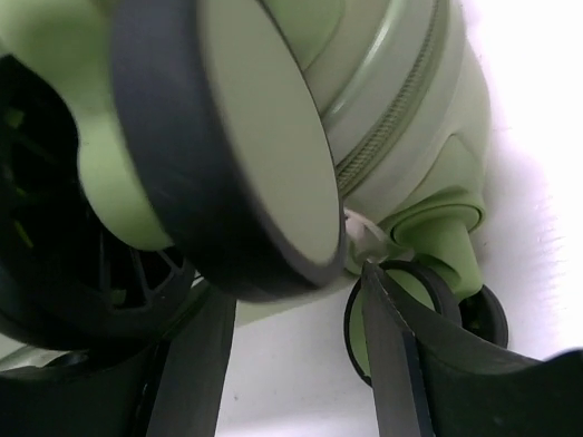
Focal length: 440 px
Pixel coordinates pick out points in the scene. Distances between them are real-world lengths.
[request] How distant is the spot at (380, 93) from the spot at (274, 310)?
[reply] ~187mm
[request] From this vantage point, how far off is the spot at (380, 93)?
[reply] ~127mm
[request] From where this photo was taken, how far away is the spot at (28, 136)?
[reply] ~74mm
